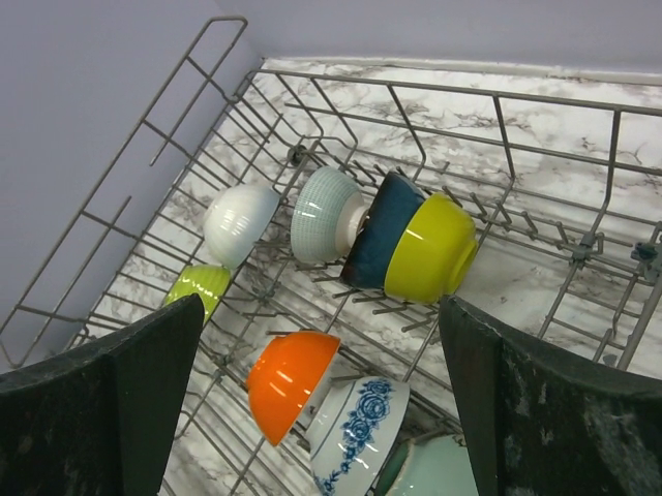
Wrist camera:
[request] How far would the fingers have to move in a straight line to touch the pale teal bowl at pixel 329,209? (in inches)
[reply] The gap is 10.7 in.
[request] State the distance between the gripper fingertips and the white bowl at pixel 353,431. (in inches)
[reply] Around 7.5 in, I'd say.
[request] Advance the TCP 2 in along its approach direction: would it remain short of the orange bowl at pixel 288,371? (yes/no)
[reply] yes
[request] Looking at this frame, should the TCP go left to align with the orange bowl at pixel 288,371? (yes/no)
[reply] yes
